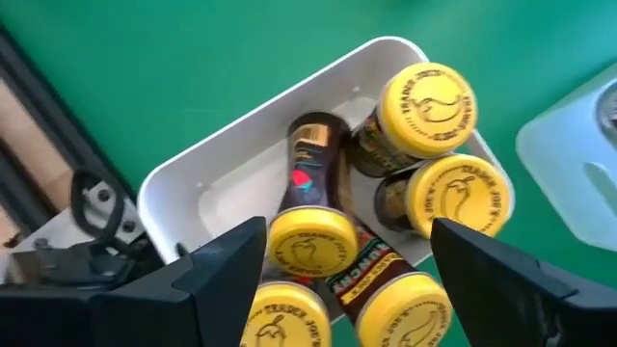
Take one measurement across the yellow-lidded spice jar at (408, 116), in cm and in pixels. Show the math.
Physical size ~ 4.3 cm
Edge pixels: (393, 77), (424, 158)
Size in pixels = sqrt((424 - 393)**2 + (158 - 77)**2) = 87 px
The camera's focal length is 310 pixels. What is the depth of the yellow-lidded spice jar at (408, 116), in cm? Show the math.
Depth = focal length * physical size / size in pixels = 310 * 4.3 / 87 = 15.3 cm
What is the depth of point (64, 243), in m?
0.218
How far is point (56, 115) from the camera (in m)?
0.238
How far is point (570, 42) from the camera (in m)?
0.291
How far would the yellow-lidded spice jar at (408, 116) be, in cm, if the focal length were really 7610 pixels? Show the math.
Depth = focal length * physical size / size in pixels = 7610 * 4.3 / 87 = 376.1 cm
